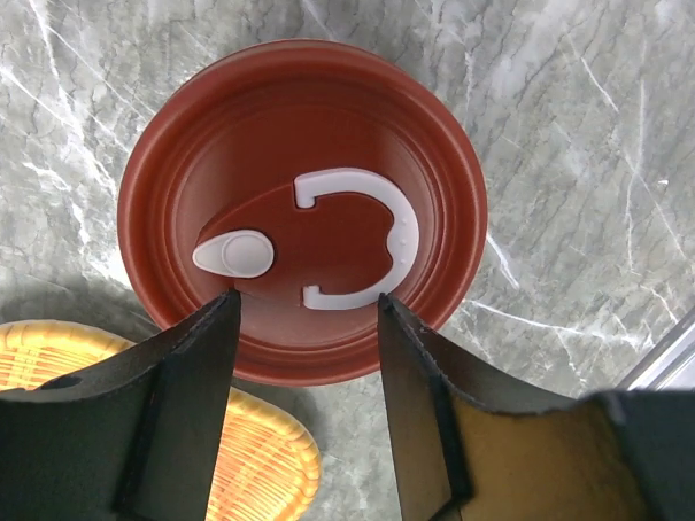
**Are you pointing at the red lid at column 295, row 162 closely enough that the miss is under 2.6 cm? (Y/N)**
N.

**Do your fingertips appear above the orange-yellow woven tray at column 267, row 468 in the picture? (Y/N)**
Y.

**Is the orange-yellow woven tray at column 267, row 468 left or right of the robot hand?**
left

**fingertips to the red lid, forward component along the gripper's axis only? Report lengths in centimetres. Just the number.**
2.0

